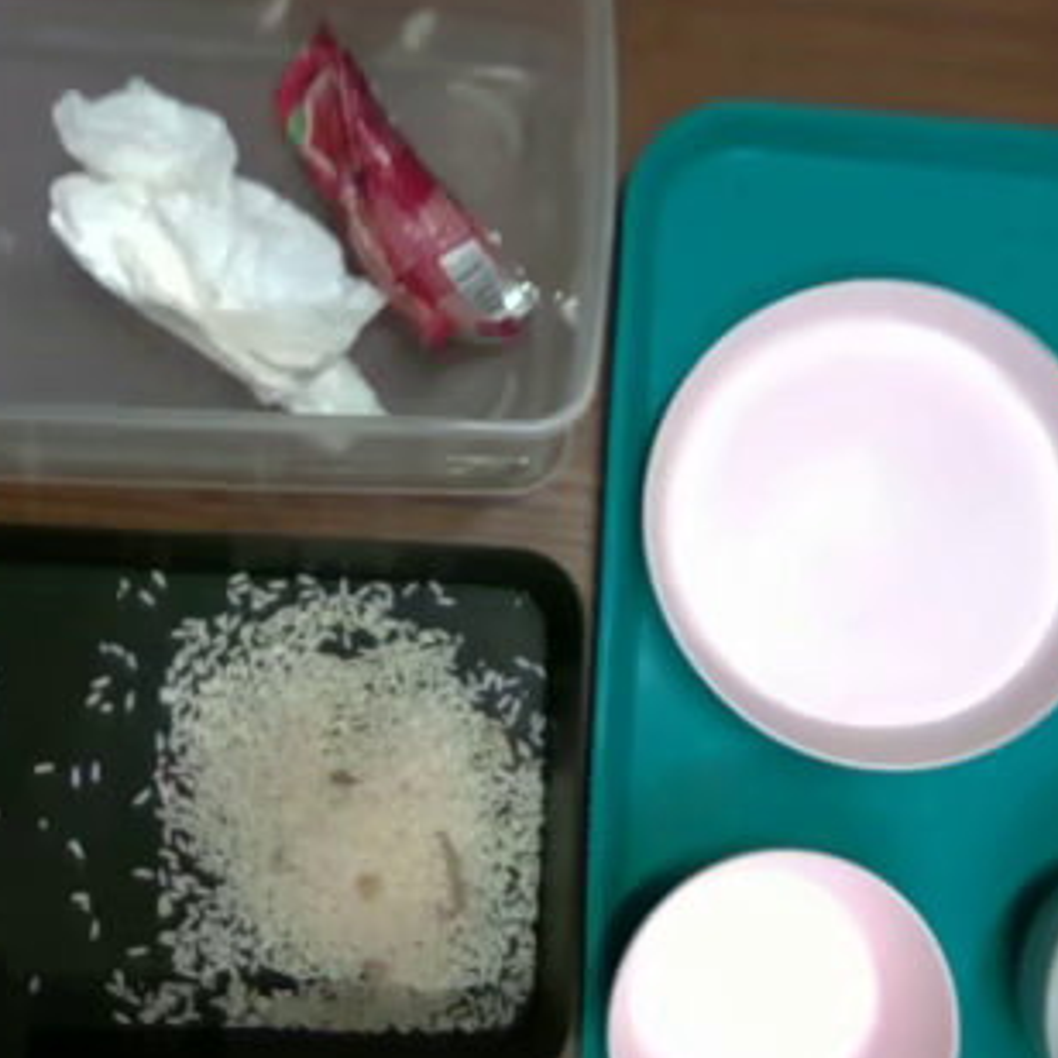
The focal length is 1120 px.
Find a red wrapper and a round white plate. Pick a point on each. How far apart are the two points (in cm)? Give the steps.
Red wrapper: at (424, 249), depth ≈ 41.7 cm
Round white plate: at (887, 506), depth ≈ 43.4 cm
Offset across the image ≈ 20.2 cm
Depth offset = 43.4 - 41.7 = 1.7 cm
Distance = sqrt(offset across the image^2 + depth offset^2) = sqrt(20.2^2 + 1.7^2) = 20.3 cm
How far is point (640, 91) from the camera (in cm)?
44.8
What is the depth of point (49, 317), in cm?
41.5
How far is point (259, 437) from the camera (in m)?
0.345
